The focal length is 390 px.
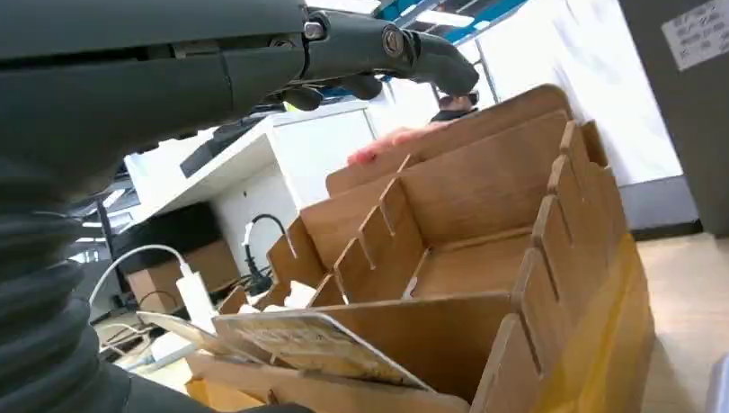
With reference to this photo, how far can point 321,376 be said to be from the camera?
0.13 metres

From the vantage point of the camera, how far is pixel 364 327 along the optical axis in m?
0.14

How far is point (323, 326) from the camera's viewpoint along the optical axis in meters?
0.09

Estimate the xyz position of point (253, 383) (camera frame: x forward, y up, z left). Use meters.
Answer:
(0.163, -0.075, 0.047)

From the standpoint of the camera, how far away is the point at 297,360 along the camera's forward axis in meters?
0.13

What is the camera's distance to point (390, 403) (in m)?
0.11

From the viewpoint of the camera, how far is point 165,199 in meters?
0.82

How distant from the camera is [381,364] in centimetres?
10.2

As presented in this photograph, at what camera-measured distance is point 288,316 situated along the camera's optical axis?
0.315 ft

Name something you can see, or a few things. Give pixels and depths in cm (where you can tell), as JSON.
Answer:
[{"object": "box", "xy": [518, 259]}, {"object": "card", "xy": [315, 344], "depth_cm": 10.7}]

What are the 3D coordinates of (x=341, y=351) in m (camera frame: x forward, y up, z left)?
(0.104, -0.039, 0.006)
